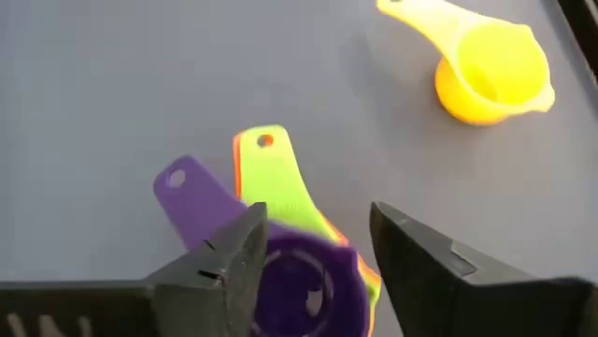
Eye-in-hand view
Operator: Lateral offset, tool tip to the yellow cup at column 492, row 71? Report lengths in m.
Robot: 0.127 right
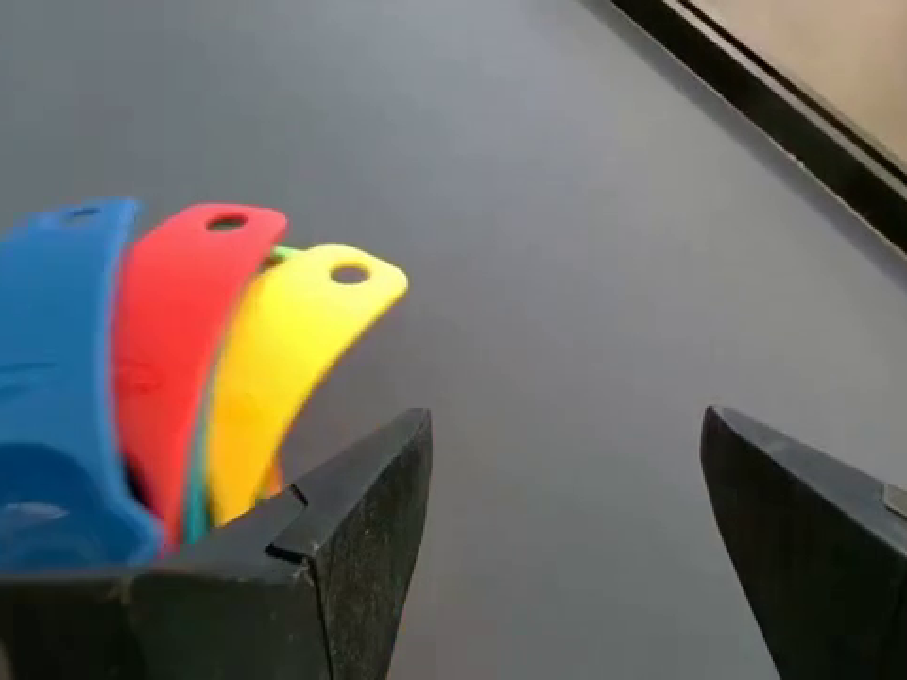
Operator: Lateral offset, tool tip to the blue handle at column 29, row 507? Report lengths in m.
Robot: 0.093 left
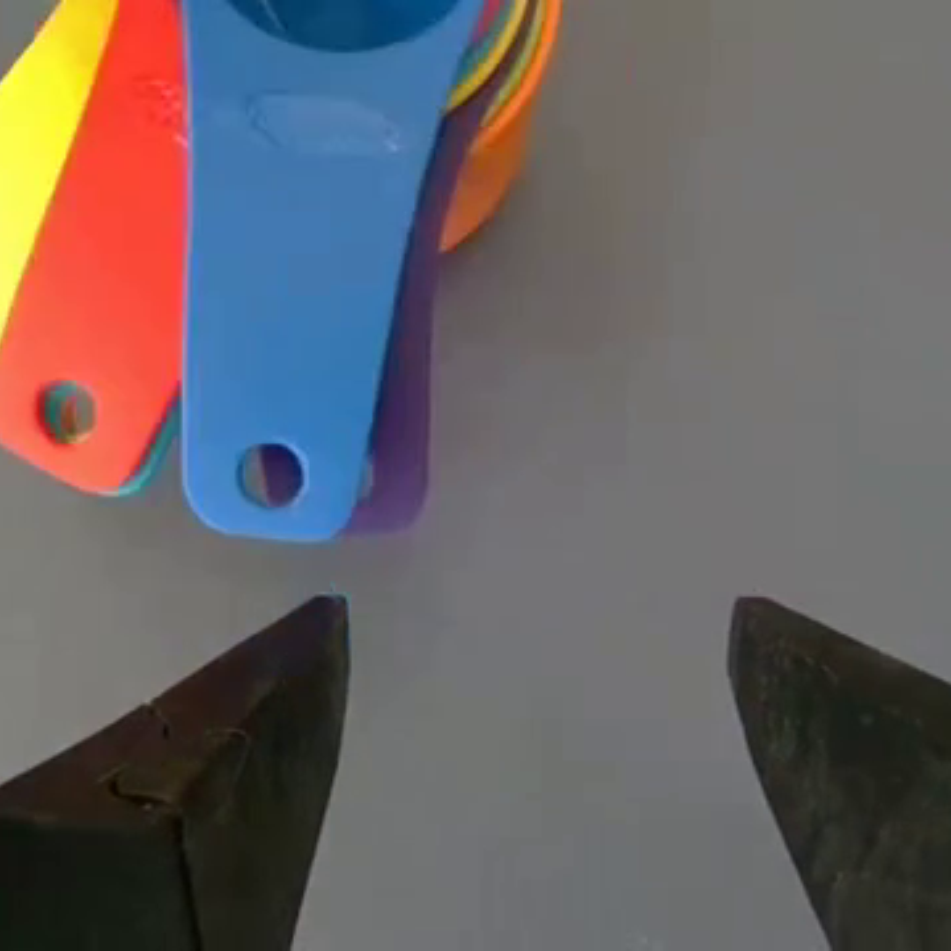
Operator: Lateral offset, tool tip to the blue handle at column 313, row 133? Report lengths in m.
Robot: 0.035 left
